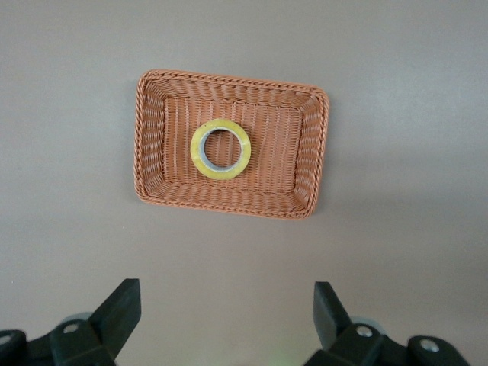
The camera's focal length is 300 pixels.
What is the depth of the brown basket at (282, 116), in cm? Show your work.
True span ≈ 34.3 cm
Edges: (135, 134), (323, 154)
Span in the image = √((323 - 135)² + (154 - 134)²) = 189 px
Distance from the camera = focal length · true span / span in the image = 300 · 34.3 / 189 = 54.4 cm
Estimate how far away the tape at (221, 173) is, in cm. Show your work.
True span ≈ 11.2 cm
Edges: (220, 119), (220, 179)
Span in the image = 179 - 119 = 60 px
Distance from the camera = focal length · true span / span in the image = 300 · 11.2 / 60 = 56.0 cm
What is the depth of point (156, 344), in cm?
68.3
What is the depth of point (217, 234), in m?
0.633
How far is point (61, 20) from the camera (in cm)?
56.1
